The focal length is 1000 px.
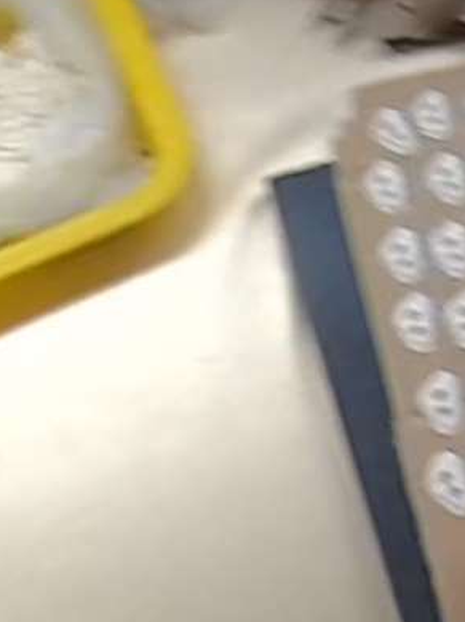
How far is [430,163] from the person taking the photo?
47.1cm

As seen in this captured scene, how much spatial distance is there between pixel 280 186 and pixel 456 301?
0.10m

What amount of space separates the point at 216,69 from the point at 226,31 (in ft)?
0.09

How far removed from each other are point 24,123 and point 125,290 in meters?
0.10

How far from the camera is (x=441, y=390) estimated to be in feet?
1.46

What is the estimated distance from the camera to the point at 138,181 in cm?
48.3

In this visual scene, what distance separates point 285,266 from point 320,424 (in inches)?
2.94

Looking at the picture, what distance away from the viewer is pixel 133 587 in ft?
1.54

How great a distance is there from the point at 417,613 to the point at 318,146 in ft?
0.70

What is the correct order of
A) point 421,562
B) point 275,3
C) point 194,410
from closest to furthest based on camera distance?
point 421,562
point 194,410
point 275,3

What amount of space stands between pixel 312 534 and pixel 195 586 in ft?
0.18

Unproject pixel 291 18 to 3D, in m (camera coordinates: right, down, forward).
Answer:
(0.031, -0.158, 0.527)

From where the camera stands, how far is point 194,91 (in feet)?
1.66

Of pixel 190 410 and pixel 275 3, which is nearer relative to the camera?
pixel 190 410

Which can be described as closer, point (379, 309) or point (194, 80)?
point (379, 309)

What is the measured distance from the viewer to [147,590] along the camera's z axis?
0.47 m

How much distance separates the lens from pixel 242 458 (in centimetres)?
47.3

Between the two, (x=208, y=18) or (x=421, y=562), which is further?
(x=208, y=18)

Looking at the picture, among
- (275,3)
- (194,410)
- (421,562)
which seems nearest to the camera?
(421,562)

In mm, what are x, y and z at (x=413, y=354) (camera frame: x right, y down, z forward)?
(80, 19, 451)

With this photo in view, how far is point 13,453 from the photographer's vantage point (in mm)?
482

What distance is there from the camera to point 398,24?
1.702ft

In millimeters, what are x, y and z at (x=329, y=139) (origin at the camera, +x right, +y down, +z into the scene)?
(48, -84, 487)
